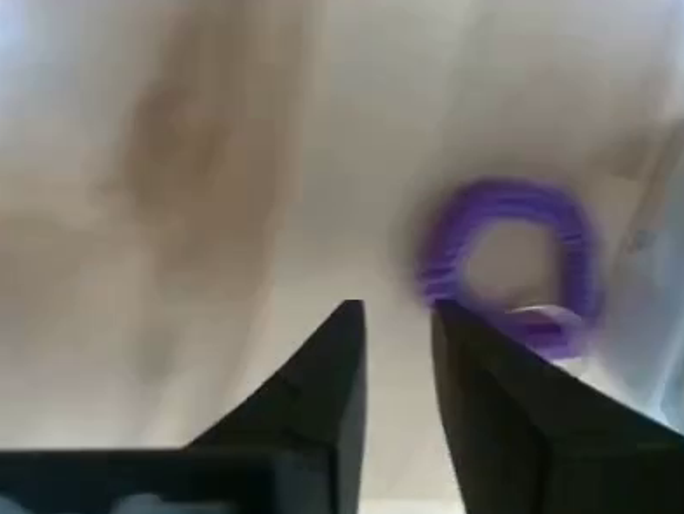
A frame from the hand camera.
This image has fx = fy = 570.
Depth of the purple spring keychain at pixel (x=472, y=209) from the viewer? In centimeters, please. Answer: The depth is 13.2 centimeters.
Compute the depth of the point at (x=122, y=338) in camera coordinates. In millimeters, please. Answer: About 120 millimeters from the camera.
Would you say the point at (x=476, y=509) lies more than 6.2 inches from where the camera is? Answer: no
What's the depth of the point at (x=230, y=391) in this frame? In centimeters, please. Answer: Maybe 13.0 centimeters.
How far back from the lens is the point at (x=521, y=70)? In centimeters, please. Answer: Estimated at 12.8 centimeters.
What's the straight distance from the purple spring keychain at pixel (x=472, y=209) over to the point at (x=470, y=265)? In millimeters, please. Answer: Estimated: 15 millimeters.
